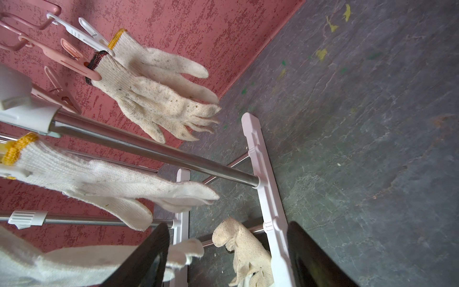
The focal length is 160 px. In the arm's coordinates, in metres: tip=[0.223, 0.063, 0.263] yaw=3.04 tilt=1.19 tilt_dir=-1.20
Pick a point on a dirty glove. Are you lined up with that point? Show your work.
Dirty glove: pixel (149, 102)
Where the gripper would land if lowered straight down: (353, 236)
Offset right in the image ≈ -0.164 m
Offset up in the image ≈ 0.181 m
Image right, in the arm's axes = (cos(yaw), sin(yaw)) = (cos(3.04), sin(3.04)) = (-0.995, 0.101)
Image up, in the arm's axes = (-sin(yaw), cos(yaw)) = (-0.101, -0.995)
Move = offset right × image right + offset up × image up = -0.164 × (-0.995, 0.101) + 0.181 × (-0.101, -0.995) = (0.145, -0.197) m
Target = tip + move = (0.223, 0.063) + (0.145, -0.197) = (0.368, -0.134) m
Distance to move = √(0.145² + (-0.197)²) = 0.245 m
Lined up (within 0.02 m)? 0.245 ≥ 0.02, so no
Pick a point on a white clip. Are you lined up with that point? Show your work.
White clip: pixel (77, 33)
Where the gripper would land if lowered straight down: (353, 236)
Offset right in the image ≈ -0.178 m
Offset up in the image ≈ 0.247 m
Image right, in the arm's axes = (cos(yaw), sin(yaw)) = (cos(3.04), sin(3.04)) = (-0.995, 0.101)
Image up, in the arm's axes = (-sin(yaw), cos(yaw)) = (-0.101, -0.995)
Move = offset right × image right + offset up × image up = -0.178 × (-0.995, 0.101) + 0.247 × (-0.101, -0.995) = (0.152, -0.264) m
Target = tip + move = (0.223, 0.063) + (0.152, -0.264) = (0.375, -0.201) m
Distance to move = √(0.152² + (-0.264)²) = 0.305 m
Lined up (within 0.02 m)? 0.305 ≥ 0.02, so no
